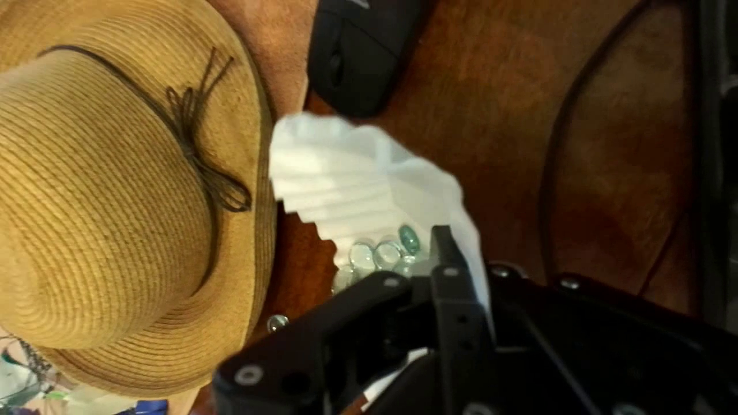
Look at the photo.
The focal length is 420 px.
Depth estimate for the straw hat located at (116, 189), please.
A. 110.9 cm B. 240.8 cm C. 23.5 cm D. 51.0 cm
C. 23.5 cm

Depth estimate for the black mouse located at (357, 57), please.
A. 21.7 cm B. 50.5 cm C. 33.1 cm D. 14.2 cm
A. 21.7 cm

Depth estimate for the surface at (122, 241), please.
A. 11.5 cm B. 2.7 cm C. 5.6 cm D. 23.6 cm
D. 23.6 cm

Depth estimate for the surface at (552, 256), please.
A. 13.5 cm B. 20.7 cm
B. 20.7 cm

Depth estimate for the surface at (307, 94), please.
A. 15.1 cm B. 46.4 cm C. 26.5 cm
C. 26.5 cm

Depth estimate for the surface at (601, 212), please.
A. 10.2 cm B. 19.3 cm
B. 19.3 cm

